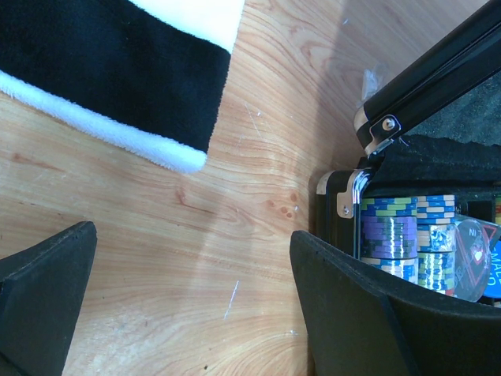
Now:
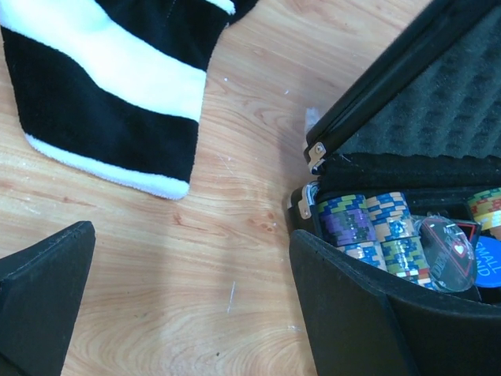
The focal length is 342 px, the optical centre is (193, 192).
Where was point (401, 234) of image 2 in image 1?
[442, 247]
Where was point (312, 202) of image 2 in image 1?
[358, 199]
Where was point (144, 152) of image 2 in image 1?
[148, 96]
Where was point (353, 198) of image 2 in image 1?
[408, 202]
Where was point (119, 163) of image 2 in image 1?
[108, 111]
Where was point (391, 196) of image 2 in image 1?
[444, 199]
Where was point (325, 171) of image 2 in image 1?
[383, 157]
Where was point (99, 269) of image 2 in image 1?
hidden
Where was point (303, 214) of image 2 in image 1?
[341, 210]
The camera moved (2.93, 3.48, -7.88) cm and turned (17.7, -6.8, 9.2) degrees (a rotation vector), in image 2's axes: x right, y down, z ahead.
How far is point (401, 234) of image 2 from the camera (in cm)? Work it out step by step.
Same point in image 1: (442, 247)
Lens distortion: small
Corrected for the turn = (442, 247) rotated by (-17.7, 6.8, -9.2) degrees = (555, 322)
Shift in x = 555 - 401 = 154 px
Pixels from centre = 555 - 193 = 362 px
Depth = (focal length * move right - pixels from centre * move ahead) / shift = (342 * 2.93 - 362 * (-7.88)) / 154 = (1002.06 - (-2852.56)) / 154 = 3854.62 / 154 = 25.0 cm
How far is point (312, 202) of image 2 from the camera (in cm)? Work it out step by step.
Same point in image 1: (358, 199)
Lens distortion: small
Corrected for the turn = (358, 199) rotated by (-17.7, 6.8, -9.2) degrees = (428, 279)
Shift in x = 428 - 312 = 116 px
Pixels from centre = 428 - 193 = 235 px
Depth = (focal length * move right - pixels from centre * move ahead) / shift = (342 * 2.93 - 235 * (-7.88)) / 116 = (1002.06 - (-1851.8)) / 116 = 2853.86 / 116 = 24.6 cm
